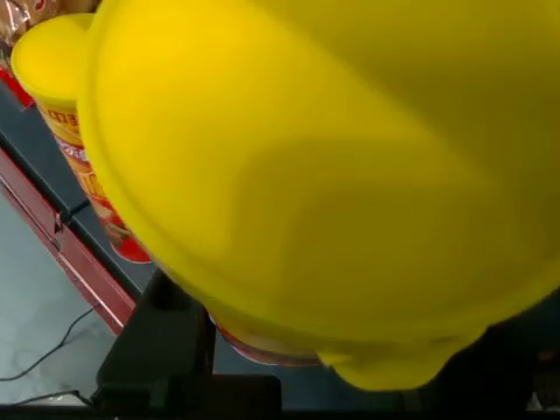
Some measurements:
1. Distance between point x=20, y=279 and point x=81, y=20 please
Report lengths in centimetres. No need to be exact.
about 126 cm
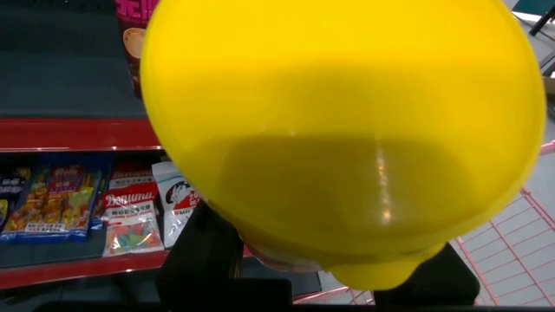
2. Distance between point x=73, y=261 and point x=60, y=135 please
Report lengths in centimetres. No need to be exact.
about 43 cm
